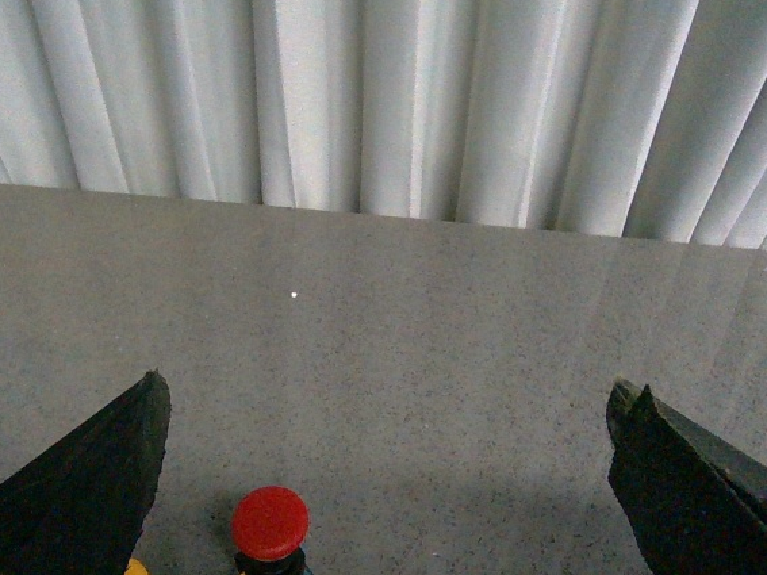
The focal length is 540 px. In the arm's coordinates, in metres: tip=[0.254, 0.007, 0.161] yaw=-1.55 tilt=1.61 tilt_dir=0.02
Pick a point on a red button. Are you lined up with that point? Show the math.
Red button: at (271, 518)
Spot straight below the gripper: below the picture
Offset right in the picture ~ -0.035 m
Offset up in the picture ~ 0.098 m
Picture right, in the arm's axes = (cos(yaw), sin(yaw)) = (cos(-1.55), sin(-1.55)) = (0.021, -1.000)
Picture up, in the arm's axes = (-sin(yaw), cos(yaw)) = (1.000, 0.021)
Move = offset right * picture right + offset up * picture up = -0.035 * (0.021, -1.000) + 0.098 * (1.000, 0.021) = (0.097, 0.037) m
Target = tip + move = (0.254, 0.007) + (0.097, 0.037) = (0.351, 0.044) m
Length of the move = sqrt(0.097**2 + 0.037**2) = 0.104 m
Lined up (within 0.02 m)? 0.104 >= 0.02, so no
